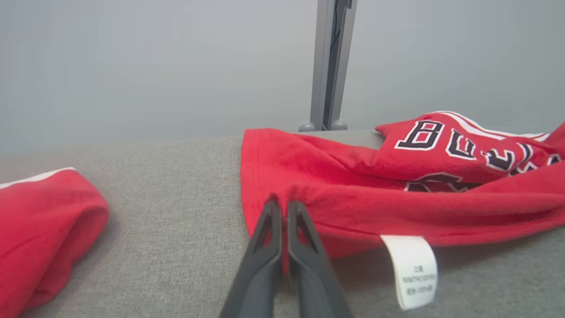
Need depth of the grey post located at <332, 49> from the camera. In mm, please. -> 584mm.
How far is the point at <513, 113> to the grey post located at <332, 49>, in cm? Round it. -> Straight line: 47cm.
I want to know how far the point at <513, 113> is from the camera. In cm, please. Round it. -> Its depth is about 66cm.
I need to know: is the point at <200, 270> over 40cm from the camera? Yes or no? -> no
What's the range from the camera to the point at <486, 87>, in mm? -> Close to 625mm.
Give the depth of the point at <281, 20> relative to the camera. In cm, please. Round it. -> Estimated at 54cm.
